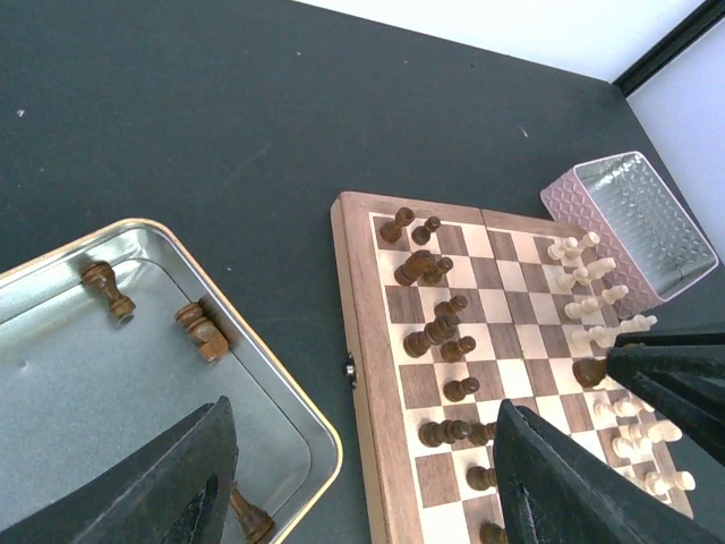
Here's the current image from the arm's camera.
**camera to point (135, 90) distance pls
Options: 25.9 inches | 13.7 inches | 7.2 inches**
13.7 inches

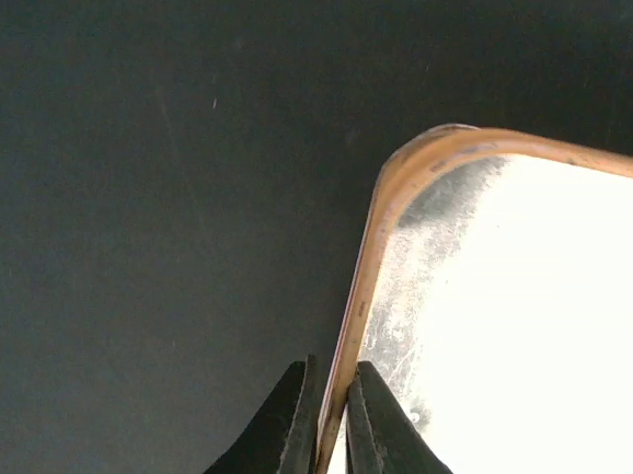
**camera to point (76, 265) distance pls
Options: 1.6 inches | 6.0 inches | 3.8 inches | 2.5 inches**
6.0 inches

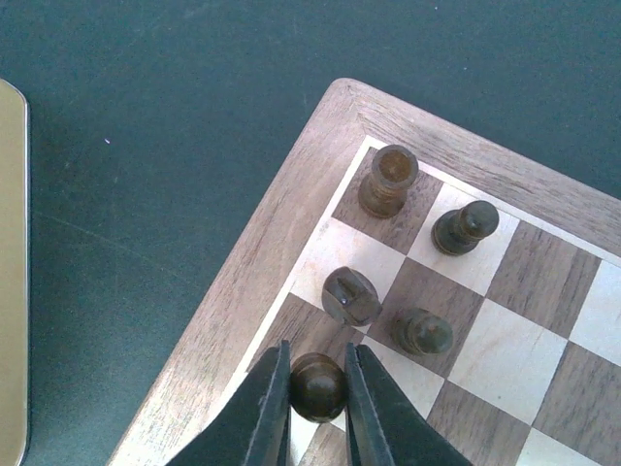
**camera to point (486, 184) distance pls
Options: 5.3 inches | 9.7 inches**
5.3 inches

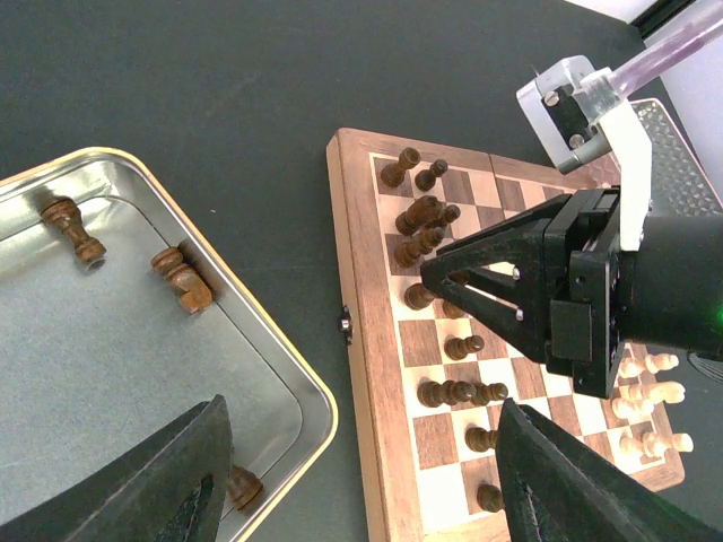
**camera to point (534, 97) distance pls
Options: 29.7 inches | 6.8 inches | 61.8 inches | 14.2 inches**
6.8 inches

